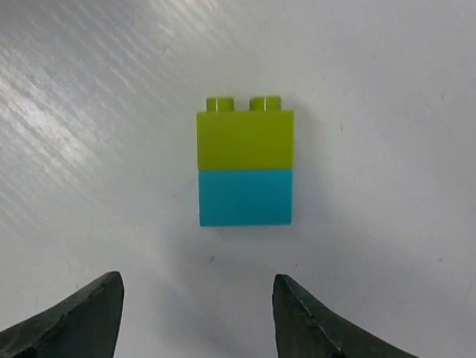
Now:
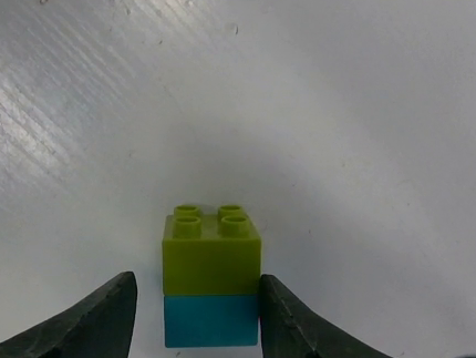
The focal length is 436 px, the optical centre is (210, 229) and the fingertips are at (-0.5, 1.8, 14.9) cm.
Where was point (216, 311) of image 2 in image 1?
[249, 185]
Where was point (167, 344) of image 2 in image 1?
[202, 222]
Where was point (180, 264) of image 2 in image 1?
[214, 138]
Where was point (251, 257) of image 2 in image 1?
[284, 131]
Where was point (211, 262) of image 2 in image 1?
[244, 136]
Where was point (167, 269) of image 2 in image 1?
[202, 145]
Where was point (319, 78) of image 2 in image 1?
out of view
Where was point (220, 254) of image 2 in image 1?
[253, 127]
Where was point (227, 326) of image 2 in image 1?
[262, 202]
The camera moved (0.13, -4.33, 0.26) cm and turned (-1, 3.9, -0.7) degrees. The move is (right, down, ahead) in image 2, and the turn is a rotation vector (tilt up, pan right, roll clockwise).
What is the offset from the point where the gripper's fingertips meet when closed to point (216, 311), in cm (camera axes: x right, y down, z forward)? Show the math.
Same point in image 1: (249, 185)
Lens distortion: small
Corrected for the turn = (249, 185) rotated by (1, -3.9, 0.7) degrees = (220, 178)
Shift in y = 178 - 311 = -133 px
Pixels from centre = 178 - 229 = -51 px
Depth = (focal length × move down - pixels from centre × move ahead) / shift = (436 × (-4.33) - (-51) × 0.26) / (-133) = (-1887.88 - (-13.26)) / (-133) = -1874.62 / (-133) = 14.1 cm
Right of the camera = (x - centre x) × depth / focal length = (216 - 210) × 14.1 / 436 = 0.2 cm
Down from the camera = (y - centre y) × depth / focal length = (311 - 229) × 14.1 / 436 = 2.7 cm
Offset = (right, down, depth) - fingertips = (0.2, 2.7, 14.1) - (-0.5, 1.8, 14.9) = (0.7, 0.9, -0.8) cm
Would the fingertips close on that exact spot? yes
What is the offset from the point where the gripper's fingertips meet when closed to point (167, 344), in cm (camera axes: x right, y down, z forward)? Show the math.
Same point in image 1: (202, 222)
Lens distortion: small
Corrected for the turn = (202, 222) rotated by (1, -3.9, 0.7) degrees = (172, 214)
Shift in y = 214 - 344 = -130 px
Pixels from centre = 214 - 229 = -15 px
Depth = (focal length × move down - pixels from centre × move ahead) / shift = (436 × (-4.33) - (-15) × 0.26) / (-130) = (-1887.88 - (-3.9)) / (-130) = -1883.98 / (-130) = 14.5 cm
Right of the camera = (x - centre x) × depth / focal length = (167 - 210) × 14.5 / 436 = -1.4 cm
Down from the camera = (y - centre y) × depth / focal length = (344 - 229) × 14.5 / 436 = 3.8 cm
Offset = (right, down, depth) - fingertips = (-1.4, 3.8, 14.5) - (-0.5, 1.8, 14.9) = (-0.9, 2.0, -0.4) cm
Would the fingertips close on that exact spot? yes
